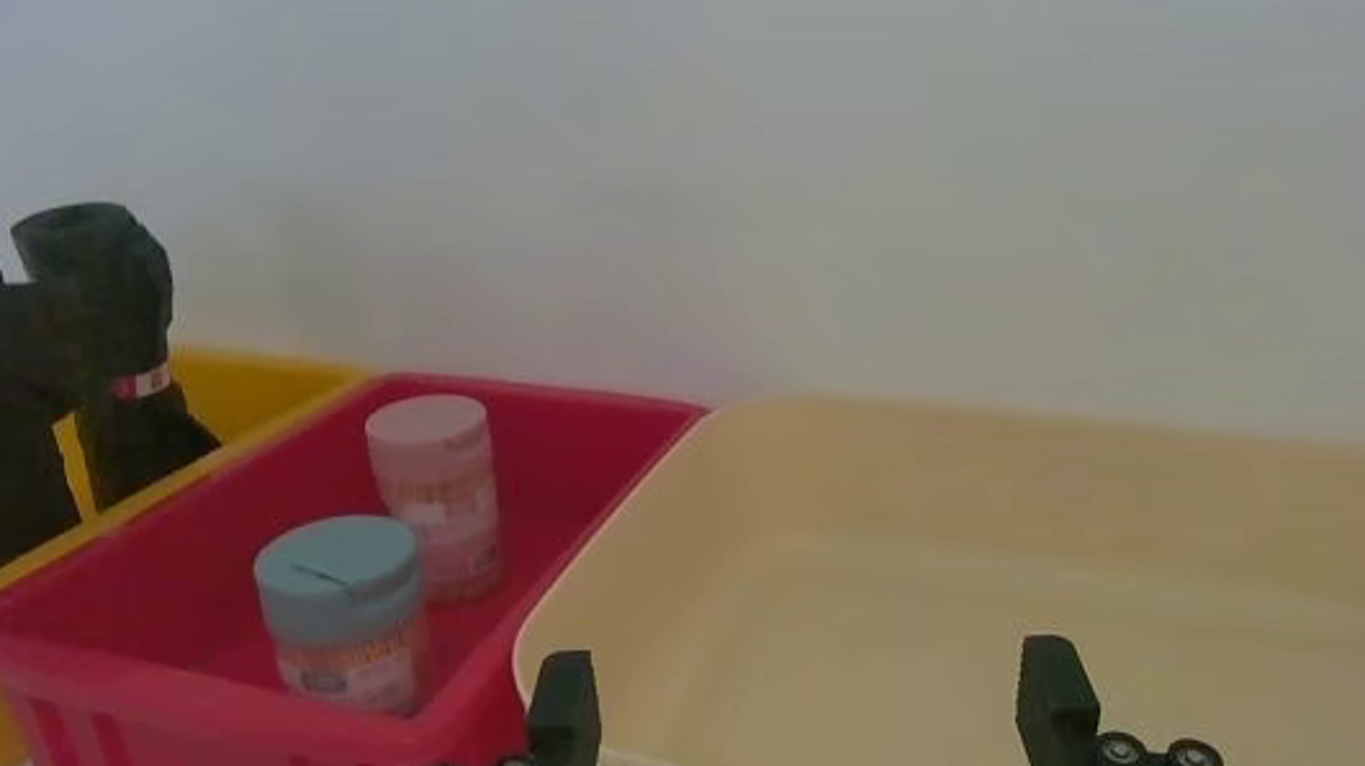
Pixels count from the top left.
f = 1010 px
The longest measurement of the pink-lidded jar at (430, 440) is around 8.7 cm.
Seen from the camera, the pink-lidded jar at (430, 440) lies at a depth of 40.4 cm.
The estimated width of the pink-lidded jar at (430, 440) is 4.4 cm.
